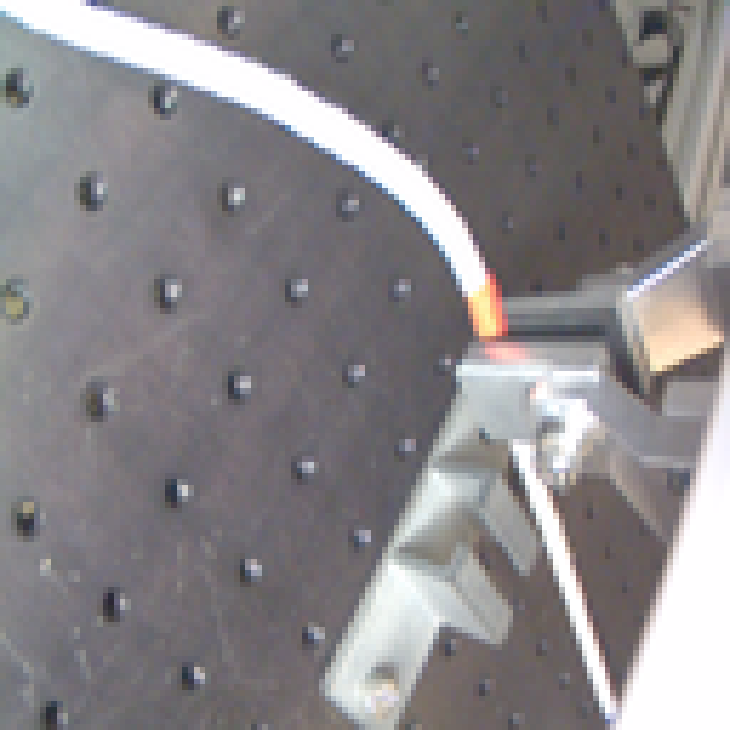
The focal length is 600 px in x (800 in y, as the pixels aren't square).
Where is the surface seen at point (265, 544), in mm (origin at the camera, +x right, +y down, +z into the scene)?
(-24, 34, 146)

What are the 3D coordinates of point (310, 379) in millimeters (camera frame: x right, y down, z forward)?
(-13, 3, 155)

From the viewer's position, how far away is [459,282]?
7.43 inches

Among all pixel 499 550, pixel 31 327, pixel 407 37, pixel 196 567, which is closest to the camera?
pixel 31 327

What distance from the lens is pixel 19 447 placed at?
11.1 centimetres

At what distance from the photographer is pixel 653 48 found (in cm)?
88.5

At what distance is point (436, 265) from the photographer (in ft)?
0.599

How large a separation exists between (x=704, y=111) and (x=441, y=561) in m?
0.371

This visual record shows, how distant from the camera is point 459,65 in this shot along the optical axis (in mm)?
191

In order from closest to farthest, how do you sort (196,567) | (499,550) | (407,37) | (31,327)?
1. (31,327)
2. (196,567)
3. (407,37)
4. (499,550)

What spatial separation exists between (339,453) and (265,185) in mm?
57

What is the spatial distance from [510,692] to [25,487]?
17.5 cm

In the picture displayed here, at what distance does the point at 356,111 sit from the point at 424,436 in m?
0.075

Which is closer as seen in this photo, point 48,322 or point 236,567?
point 48,322

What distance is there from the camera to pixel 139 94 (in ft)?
0.415

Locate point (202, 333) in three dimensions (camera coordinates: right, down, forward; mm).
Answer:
(-37, -5, 137)

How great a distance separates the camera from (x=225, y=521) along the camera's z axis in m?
0.140

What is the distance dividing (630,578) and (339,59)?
223 millimetres

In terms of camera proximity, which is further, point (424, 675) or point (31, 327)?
point (424, 675)

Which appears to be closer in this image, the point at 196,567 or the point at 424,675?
the point at 196,567

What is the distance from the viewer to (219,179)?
139 mm

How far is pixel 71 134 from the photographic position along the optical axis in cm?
11.7

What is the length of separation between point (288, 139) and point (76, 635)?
0.104 meters
